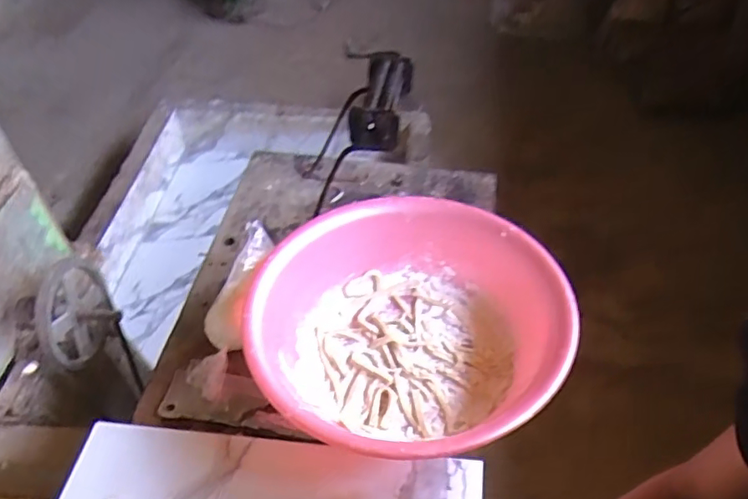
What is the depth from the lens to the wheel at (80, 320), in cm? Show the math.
Edges: (74, 254), (74, 371)
True size across the view ≈ 21.4 cm
Size in the image = 371 - 254 = 117 px
Focal length ≈ 570 px
Distance = focal length * true size / size in the image = 570 * 21.4 / 117 = 104.3 cm
